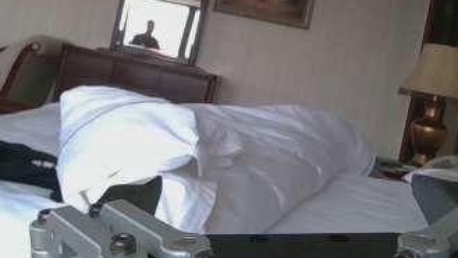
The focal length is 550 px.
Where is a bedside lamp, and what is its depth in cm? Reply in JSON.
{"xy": [437, 80], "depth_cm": 309.7}
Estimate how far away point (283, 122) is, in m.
1.867
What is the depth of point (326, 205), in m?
1.705
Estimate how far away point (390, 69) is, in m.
4.504
